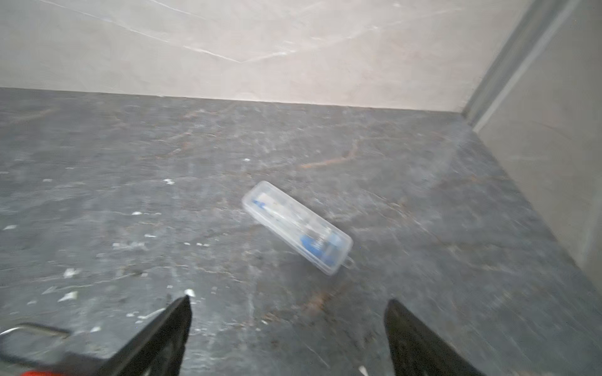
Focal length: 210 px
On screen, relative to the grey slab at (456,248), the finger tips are lower.
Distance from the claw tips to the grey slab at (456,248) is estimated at 0.23 m.
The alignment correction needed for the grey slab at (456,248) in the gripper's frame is 0.19 m to the right and 0.07 m down.
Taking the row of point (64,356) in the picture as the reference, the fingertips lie above it.
